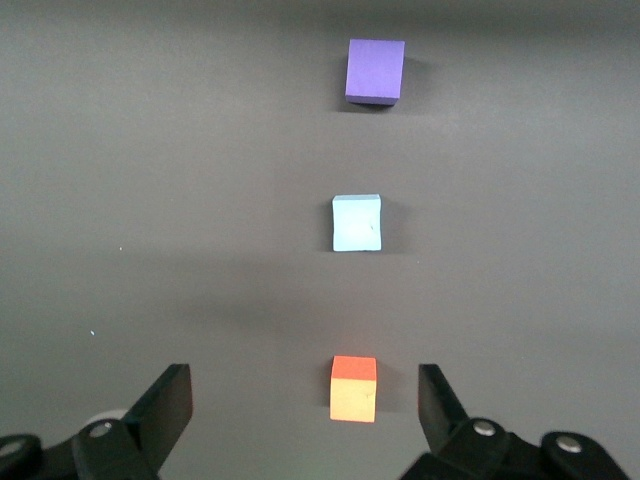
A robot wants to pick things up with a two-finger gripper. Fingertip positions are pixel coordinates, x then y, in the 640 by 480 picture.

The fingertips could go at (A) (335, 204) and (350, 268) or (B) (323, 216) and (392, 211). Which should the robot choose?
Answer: B

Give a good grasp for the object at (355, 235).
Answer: [[328, 221], [387, 221]]

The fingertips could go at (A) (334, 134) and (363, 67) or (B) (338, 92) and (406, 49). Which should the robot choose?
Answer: B

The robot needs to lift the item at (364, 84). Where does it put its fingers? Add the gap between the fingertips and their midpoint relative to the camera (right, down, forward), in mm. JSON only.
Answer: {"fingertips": [[340, 73], [409, 76]], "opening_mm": 80, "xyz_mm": [60, -195, 451]}

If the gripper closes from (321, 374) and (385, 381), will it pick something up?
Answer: Yes

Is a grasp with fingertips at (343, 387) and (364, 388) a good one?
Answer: No

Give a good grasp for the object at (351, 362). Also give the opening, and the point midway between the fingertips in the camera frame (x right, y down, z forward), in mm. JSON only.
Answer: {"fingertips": [[326, 386], [382, 389]], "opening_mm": 78, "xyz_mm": [44, 204, 538]}

